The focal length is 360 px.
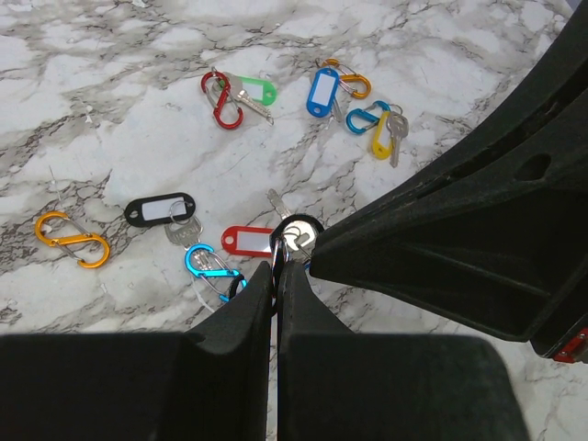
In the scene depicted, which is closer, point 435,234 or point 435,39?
point 435,234

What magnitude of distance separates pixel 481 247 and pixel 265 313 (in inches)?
3.05

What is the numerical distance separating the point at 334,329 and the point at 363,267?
59mm

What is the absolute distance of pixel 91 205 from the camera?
9.88 inches

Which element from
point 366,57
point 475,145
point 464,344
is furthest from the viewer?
point 366,57

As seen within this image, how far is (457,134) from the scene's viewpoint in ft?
1.169

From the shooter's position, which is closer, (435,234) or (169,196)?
(435,234)

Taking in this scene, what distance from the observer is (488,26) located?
0.414 m

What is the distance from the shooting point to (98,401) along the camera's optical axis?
0.029 metres

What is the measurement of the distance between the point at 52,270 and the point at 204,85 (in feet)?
0.580

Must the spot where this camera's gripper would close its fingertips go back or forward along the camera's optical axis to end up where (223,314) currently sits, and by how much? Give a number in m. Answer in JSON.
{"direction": "back", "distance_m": 0.061}

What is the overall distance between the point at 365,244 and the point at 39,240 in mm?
221

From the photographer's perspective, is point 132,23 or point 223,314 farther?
point 132,23

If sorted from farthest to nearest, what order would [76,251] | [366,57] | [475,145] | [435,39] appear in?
[435,39], [366,57], [76,251], [475,145]

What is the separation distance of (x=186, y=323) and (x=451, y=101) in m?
0.327

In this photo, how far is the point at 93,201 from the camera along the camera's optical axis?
0.827ft

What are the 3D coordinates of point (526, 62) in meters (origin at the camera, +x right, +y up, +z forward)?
(0.267, 0.189, 0.414)

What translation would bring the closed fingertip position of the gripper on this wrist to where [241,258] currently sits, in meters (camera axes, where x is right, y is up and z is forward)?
(-0.035, -0.006, 0.119)

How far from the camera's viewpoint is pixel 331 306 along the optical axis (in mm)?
276

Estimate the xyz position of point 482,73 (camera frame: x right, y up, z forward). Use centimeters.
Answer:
(20.3, 16.7, 39.0)

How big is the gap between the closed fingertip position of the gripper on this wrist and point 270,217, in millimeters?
137

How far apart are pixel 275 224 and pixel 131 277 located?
0.358 ft

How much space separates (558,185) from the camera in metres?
0.093

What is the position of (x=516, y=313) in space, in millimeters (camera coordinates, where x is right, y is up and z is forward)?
(77, -31, 125)

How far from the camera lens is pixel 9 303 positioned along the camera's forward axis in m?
0.223

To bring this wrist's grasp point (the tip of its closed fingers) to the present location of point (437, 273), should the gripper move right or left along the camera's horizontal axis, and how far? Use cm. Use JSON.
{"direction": "right", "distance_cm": 5.8}

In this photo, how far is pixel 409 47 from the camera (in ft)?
1.220
